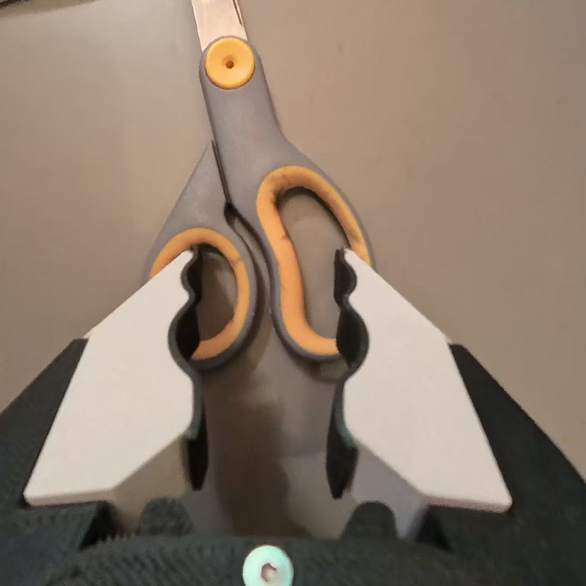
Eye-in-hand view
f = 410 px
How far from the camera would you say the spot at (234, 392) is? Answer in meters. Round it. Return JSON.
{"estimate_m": 0.15}

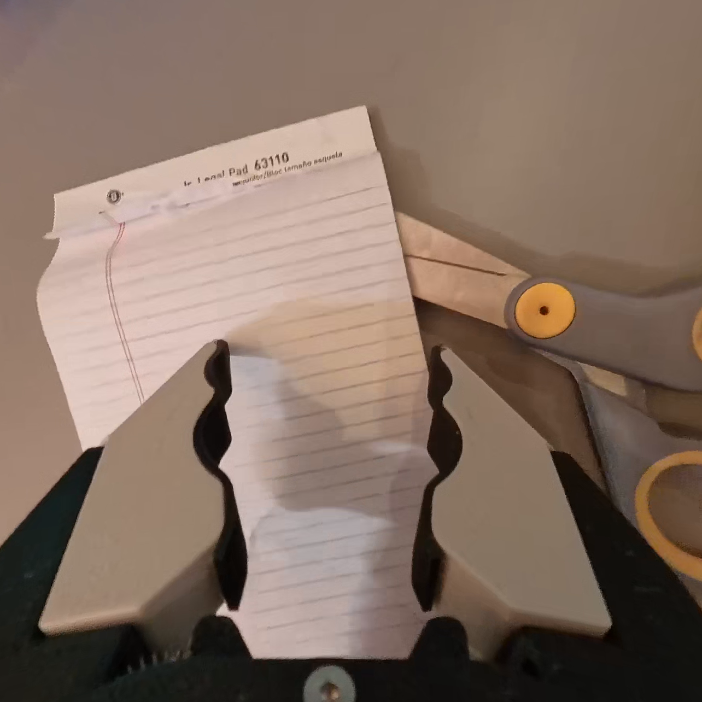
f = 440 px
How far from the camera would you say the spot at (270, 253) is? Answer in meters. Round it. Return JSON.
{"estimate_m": 0.17}

